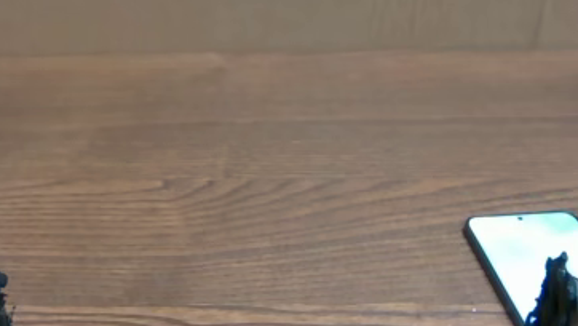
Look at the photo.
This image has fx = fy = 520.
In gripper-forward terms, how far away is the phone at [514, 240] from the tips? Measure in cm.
19.2 centimeters
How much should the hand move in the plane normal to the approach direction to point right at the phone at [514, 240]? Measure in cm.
right: 16.6 centimeters, then down: 14.0 centimeters
